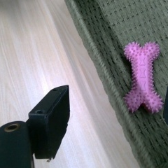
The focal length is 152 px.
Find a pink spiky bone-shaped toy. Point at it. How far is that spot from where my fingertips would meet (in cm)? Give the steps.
Where the fingertips would meet: at (113, 95), depth ≈ 11.2 cm
Pink spiky bone-shaped toy: at (143, 77), depth ≈ 23.1 cm
Forward = object depth - fingertip depth = 23.1 - 11.2 = 11.9 cm
Right of the fingertips ≈ 5.4 cm
Down from the fingertips ≈ -1.9 cm
Straight-line distance = √(forward² + right² + down²) = √(11.9² + 5.4² + (-1.9)²) = 13.2 cm
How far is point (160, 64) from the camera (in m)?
0.264
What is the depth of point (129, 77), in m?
0.264
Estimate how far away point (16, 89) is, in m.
0.292
